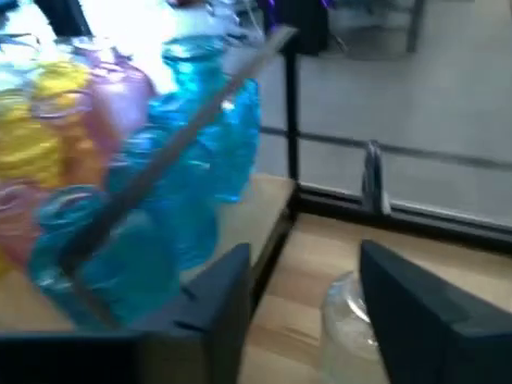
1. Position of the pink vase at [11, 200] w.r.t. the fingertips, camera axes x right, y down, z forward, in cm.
-17.3, -1.5, 10.8
